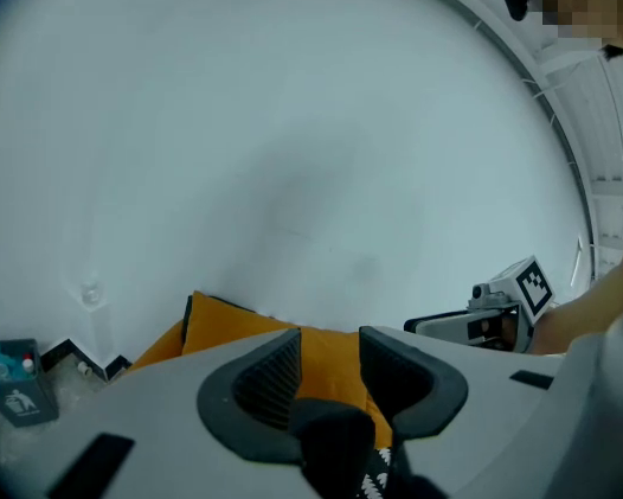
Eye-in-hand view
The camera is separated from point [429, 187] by 561 mm.
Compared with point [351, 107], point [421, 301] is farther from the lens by 122 mm.
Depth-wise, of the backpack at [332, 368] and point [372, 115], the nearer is the backpack at [332, 368].
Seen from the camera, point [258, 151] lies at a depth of 480 mm.
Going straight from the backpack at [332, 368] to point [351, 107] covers 780 mm.
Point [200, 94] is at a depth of 417 mm.
